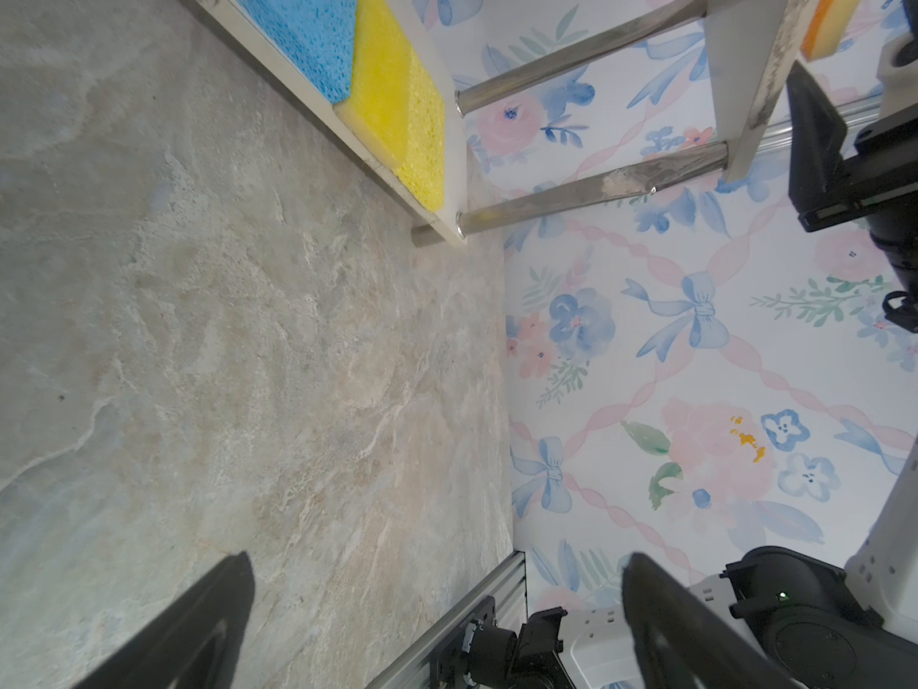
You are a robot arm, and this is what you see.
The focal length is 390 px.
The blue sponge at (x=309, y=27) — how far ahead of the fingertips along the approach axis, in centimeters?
23.8 cm ahead.
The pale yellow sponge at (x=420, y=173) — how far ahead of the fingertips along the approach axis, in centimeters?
32.7 cm ahead.
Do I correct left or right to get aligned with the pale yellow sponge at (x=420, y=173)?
I'd say left.
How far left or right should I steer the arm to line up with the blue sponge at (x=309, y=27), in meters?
Looks like 0.075 m to the left.
